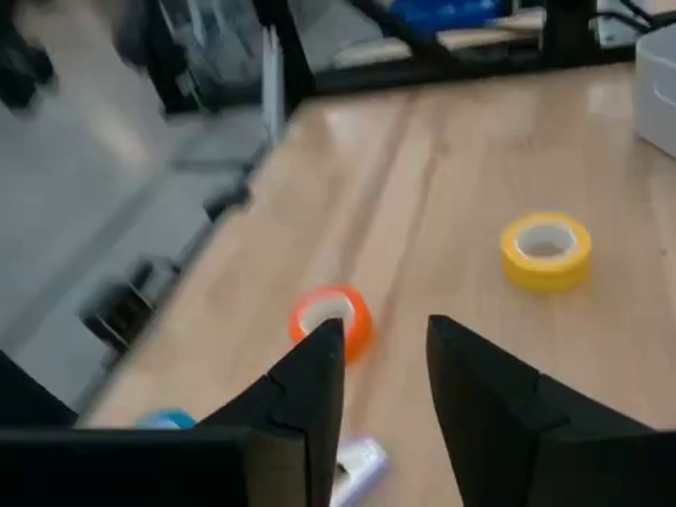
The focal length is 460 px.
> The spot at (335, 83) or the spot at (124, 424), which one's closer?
spot at (124, 424)
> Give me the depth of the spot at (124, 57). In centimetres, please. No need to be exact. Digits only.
72
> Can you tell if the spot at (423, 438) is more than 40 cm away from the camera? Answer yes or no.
no
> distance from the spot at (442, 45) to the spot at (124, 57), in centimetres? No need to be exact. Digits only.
50
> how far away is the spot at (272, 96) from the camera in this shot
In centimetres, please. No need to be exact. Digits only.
63
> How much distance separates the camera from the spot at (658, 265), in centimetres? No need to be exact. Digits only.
32
